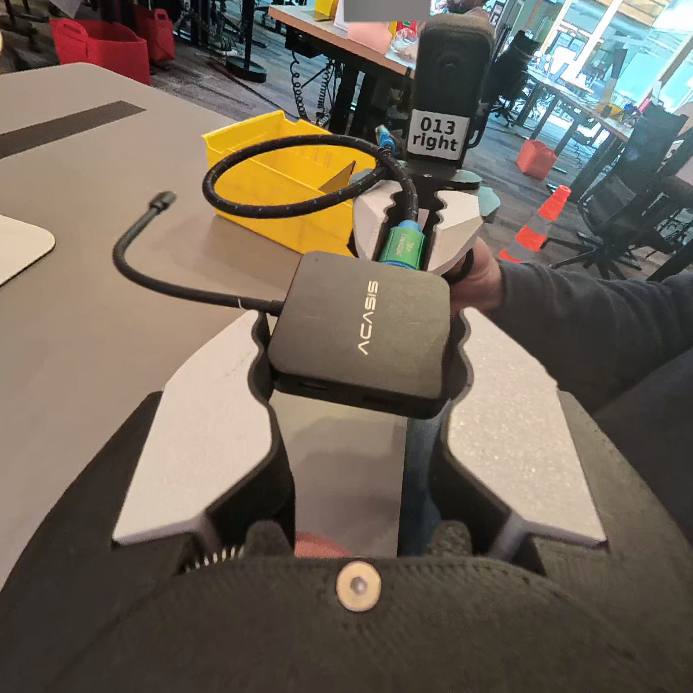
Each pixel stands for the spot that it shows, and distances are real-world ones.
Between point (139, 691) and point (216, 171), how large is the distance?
24.1 centimetres

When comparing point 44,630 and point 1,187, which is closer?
point 44,630

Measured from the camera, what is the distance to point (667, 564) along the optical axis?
53 mm

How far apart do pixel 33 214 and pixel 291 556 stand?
53.3 centimetres

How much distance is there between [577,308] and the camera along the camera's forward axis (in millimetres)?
343

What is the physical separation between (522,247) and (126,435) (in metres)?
1.526

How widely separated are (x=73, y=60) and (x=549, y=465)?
3.142 meters

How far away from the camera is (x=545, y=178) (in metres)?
4.128

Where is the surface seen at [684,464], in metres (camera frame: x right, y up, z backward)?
(0.225, -0.078, -0.226)

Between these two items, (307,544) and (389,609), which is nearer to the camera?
(389,609)

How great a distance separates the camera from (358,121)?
2508mm

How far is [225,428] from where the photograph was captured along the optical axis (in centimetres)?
7.9

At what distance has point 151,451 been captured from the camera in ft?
0.246

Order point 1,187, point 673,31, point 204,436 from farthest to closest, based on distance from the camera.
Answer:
point 673,31 → point 1,187 → point 204,436

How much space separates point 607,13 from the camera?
4.748m

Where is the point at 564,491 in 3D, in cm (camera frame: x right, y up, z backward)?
(4.0, -2.7, -6.4)

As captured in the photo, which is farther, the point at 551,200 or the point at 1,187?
the point at 551,200

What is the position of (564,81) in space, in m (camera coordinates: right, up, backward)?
(3.005, 3.640, -4.668)

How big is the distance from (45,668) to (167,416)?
4.3 centimetres

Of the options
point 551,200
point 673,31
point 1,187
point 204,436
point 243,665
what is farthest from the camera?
point 673,31

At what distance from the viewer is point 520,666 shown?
42mm

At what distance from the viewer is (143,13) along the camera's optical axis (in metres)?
2.662

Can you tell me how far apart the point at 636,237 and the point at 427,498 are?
268.7 cm
